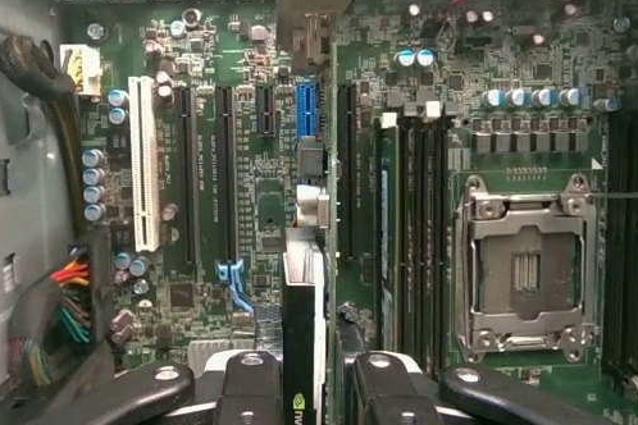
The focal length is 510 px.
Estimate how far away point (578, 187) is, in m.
0.265
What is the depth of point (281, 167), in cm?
26.1
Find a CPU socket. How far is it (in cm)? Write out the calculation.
Location: (524, 248)
Endpoints: (524, 195), (524, 350)
Apparent size = 350 - 195 = 155 px
Real size: about 8.3 cm
Distance from the camera = focal length * real size / apparent size = 510 * 8.3 / 155 = 27.3 cm
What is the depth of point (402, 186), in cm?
25.8
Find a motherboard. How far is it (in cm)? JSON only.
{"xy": [510, 126], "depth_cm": 26.1}
